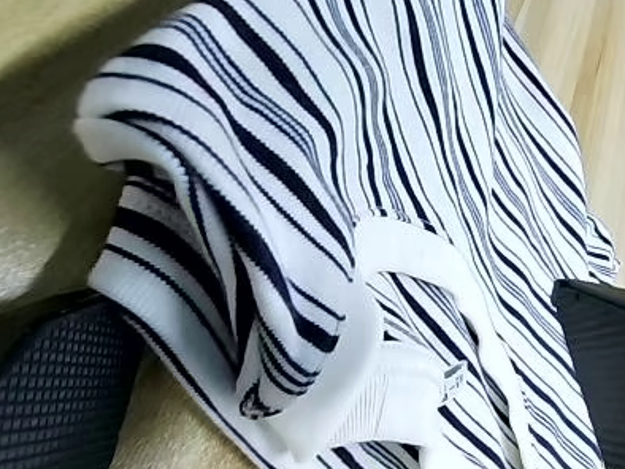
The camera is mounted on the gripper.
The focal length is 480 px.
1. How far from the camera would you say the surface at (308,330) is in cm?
around 8 cm
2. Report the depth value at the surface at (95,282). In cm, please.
around 8 cm
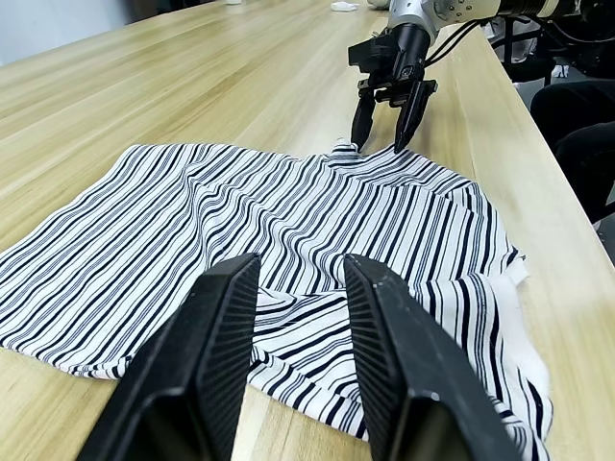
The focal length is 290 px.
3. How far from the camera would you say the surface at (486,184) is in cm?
around 32 cm
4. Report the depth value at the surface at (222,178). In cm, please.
around 32 cm
